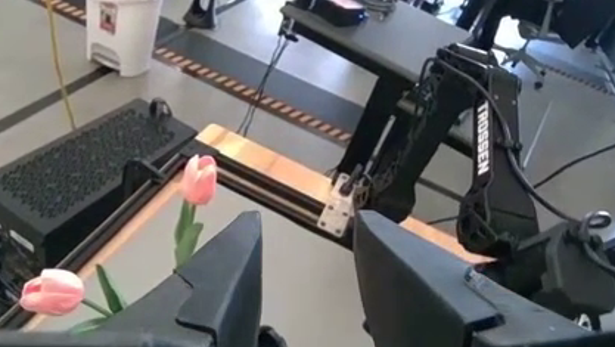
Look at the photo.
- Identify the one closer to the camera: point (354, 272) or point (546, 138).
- Point (354, 272)
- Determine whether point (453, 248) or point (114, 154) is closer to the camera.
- Point (453, 248)
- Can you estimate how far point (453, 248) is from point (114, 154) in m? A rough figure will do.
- 0.9 m
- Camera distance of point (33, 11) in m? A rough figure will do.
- 2.8 m
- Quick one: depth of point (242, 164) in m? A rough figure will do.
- 1.0 m
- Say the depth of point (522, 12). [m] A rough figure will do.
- 3.5 m
